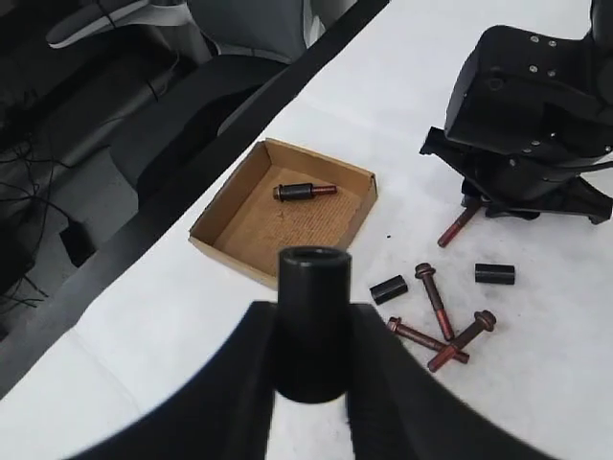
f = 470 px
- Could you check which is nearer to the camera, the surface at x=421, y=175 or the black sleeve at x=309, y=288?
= black sleeve at x=309, y=288
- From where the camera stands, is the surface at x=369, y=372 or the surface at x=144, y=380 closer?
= surface at x=369, y=372
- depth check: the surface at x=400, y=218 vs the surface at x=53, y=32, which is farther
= surface at x=53, y=32
